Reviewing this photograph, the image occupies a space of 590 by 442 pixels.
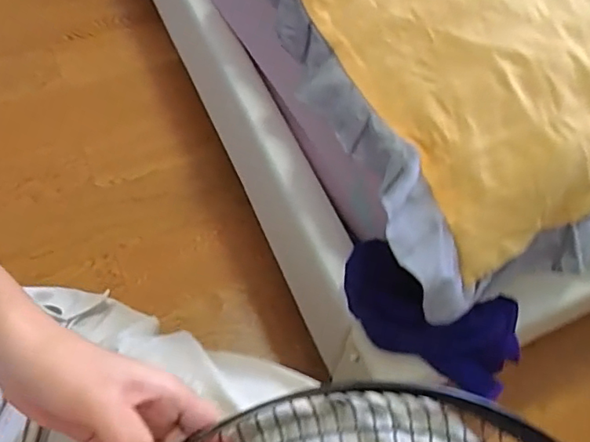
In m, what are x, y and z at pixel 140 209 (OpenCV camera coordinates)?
(-0.259, -0.019, 0.879)

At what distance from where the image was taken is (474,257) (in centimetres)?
38.6

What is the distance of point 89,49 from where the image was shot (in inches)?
40.66

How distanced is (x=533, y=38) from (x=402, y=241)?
0.191 meters

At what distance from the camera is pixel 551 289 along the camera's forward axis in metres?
0.483

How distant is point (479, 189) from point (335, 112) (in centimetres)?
13.4

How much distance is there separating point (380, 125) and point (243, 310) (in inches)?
18.91

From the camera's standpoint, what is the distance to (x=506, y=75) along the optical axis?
0.384 metres

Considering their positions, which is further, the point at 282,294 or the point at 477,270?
the point at 282,294

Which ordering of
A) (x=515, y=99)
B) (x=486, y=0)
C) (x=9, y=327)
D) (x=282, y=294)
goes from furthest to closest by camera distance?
1. (x=282, y=294)
2. (x=486, y=0)
3. (x=515, y=99)
4. (x=9, y=327)

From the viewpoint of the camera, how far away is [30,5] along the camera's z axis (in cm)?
113.0

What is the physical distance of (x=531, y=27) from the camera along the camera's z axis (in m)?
0.406

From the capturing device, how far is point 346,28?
0.435 metres

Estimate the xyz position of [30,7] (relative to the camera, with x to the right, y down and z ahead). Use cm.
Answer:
(-56.4, -45.7, 112.7)

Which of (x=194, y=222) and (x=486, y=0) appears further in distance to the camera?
(x=194, y=222)

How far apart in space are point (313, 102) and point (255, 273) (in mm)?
432

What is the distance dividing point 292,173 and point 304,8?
0.173 metres

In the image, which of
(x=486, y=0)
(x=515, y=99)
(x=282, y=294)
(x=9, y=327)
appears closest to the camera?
(x=9, y=327)

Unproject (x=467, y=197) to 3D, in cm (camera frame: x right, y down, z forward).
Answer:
(12.2, -1.6, 37.0)

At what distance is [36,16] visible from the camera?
3.634 ft

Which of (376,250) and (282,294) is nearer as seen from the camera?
(376,250)

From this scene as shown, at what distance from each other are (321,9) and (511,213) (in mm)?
233

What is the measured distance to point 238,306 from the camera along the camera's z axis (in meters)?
0.813
